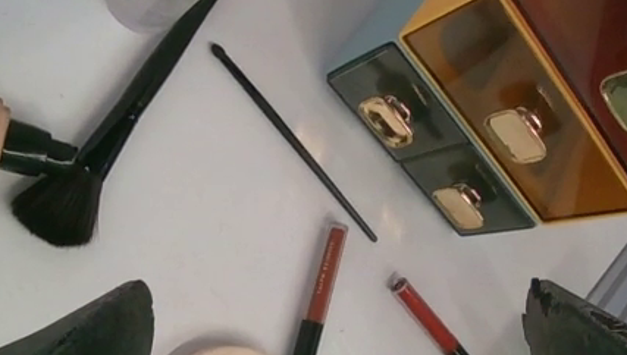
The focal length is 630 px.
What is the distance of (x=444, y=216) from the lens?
1.531ft

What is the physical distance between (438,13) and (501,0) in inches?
1.66

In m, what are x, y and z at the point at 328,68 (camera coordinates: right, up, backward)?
(0.011, 0.073, -0.432)

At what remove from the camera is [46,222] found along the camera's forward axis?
0.304m

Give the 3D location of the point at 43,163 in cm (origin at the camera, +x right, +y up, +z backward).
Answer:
(-12.4, 0.6, -29.8)

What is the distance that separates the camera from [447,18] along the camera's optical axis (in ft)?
1.110

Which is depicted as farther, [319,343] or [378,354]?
[378,354]

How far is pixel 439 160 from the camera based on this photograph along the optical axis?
1.364 feet

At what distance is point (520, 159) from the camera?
1.206ft

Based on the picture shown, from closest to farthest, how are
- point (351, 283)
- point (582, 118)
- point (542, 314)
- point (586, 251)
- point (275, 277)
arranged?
1. point (542, 314)
2. point (582, 118)
3. point (275, 277)
4. point (351, 283)
5. point (586, 251)

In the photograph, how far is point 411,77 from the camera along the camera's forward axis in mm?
378

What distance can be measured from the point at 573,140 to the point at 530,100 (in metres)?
0.033

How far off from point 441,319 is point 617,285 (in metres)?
0.242

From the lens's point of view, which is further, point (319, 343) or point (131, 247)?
point (319, 343)

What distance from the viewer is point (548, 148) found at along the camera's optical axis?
36.0 cm

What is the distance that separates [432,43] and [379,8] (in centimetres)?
12.4

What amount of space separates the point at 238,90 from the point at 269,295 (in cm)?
12.6

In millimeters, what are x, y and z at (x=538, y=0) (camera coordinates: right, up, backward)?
(108, 85, -302)

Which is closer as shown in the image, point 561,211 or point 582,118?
point 582,118

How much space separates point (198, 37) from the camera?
381 mm

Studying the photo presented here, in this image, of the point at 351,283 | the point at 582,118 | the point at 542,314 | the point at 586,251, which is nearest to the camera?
the point at 542,314

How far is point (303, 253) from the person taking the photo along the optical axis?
39.4 centimetres

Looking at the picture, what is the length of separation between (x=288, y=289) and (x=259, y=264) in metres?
0.025
